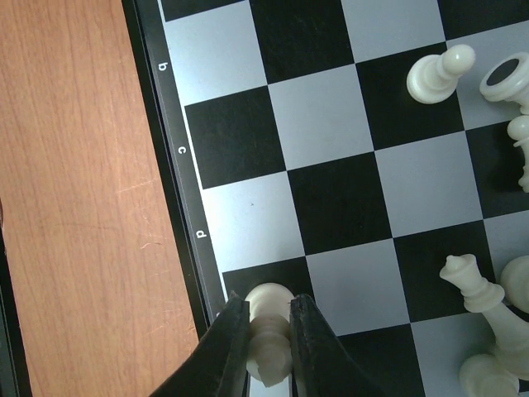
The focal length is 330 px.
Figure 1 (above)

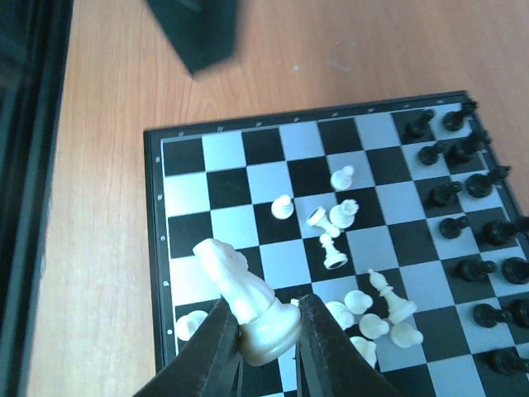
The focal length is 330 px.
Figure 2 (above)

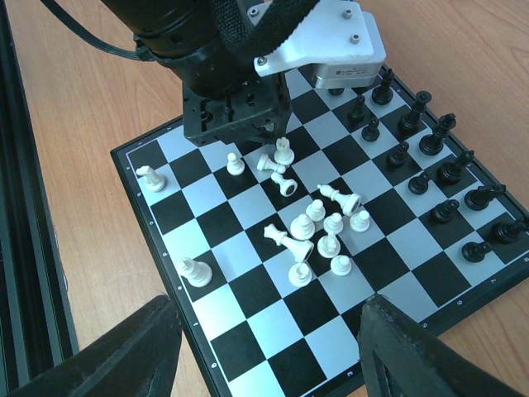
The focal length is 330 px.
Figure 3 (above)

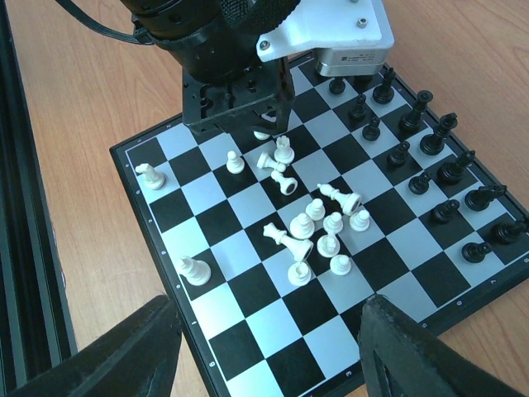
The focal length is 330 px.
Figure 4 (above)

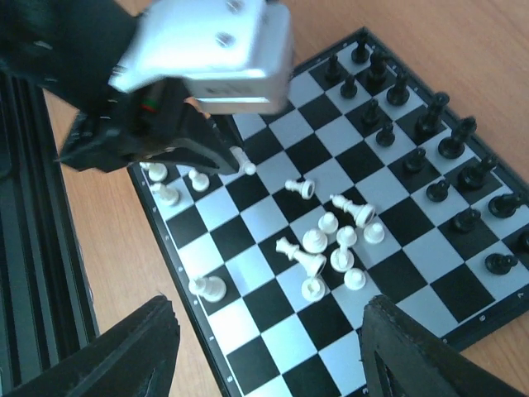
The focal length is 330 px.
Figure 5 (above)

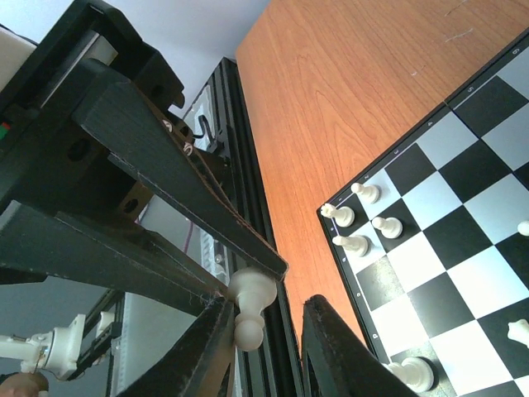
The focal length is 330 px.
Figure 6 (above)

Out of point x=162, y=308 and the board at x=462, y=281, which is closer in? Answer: board at x=462, y=281
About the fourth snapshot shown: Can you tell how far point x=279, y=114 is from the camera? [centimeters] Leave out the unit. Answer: 24.9
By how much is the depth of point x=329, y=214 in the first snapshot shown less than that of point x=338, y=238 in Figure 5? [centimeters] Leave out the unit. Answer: 14.0
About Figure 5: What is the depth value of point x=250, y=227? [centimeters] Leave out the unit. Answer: 27.8
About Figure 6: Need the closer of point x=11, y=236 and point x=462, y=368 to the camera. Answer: point x=11, y=236
